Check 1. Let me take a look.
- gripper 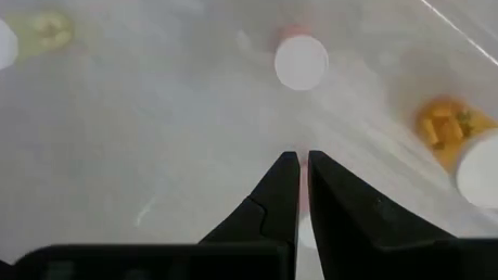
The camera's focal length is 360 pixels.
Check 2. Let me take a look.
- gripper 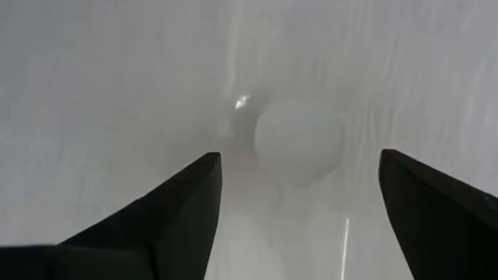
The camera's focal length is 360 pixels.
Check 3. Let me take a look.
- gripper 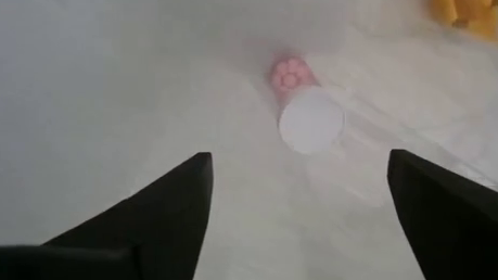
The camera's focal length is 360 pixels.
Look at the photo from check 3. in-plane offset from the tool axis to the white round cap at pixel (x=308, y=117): right: 0.2cm, up: 1.1cm
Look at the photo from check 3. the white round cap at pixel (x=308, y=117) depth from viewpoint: 12.0cm
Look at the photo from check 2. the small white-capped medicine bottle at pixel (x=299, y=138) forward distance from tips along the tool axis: 3.1cm
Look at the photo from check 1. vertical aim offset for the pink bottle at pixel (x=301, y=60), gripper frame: up: 2.0cm
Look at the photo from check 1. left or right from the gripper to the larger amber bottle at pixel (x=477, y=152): right
